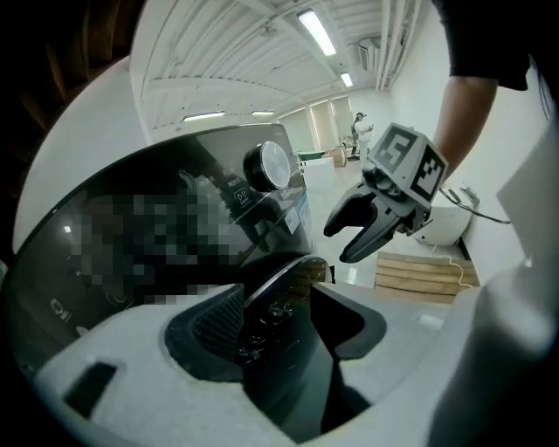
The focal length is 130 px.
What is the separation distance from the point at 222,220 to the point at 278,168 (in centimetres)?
9.8

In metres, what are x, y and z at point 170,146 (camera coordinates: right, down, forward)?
(-0.086, -0.059, 0.078)

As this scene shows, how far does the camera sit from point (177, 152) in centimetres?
8.3

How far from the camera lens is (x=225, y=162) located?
0.120 metres

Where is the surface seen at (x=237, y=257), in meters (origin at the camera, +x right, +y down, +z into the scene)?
(-0.044, 0.037, 0.130)

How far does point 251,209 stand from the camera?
0.483ft

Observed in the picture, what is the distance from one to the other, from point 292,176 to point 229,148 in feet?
0.420

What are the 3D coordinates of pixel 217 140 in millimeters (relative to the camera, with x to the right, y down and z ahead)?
(-61, -79, 112)

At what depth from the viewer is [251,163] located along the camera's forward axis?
14.6cm

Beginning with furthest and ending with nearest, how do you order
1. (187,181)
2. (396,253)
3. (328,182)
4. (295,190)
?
(328,182)
(396,253)
(295,190)
(187,181)

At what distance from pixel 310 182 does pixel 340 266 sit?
2394mm

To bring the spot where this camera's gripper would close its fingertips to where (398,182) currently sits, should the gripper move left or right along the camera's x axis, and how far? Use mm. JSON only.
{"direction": "right", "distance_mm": 128}

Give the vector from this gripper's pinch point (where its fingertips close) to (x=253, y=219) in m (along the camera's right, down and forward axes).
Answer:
(-0.038, -0.055, 0.040)

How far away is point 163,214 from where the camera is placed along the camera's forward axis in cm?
8.6

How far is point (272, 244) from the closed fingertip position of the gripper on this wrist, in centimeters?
7.4

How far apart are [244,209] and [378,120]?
5.494 m

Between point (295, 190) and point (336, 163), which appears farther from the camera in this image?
point (336, 163)

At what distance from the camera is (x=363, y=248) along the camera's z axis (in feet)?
0.518

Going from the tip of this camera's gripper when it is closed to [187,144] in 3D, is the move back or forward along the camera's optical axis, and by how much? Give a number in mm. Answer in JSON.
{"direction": "back", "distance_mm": 22}

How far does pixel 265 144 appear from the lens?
0.147m

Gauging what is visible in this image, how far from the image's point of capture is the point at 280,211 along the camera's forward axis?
0.195 meters

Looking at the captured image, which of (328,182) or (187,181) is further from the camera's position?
(328,182)

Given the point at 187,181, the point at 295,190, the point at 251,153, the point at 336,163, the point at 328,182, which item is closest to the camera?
the point at 187,181

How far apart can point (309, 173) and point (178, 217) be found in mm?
3249

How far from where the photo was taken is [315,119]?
4.486 m

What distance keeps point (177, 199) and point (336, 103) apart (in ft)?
20.427

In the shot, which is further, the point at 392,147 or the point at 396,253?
the point at 396,253
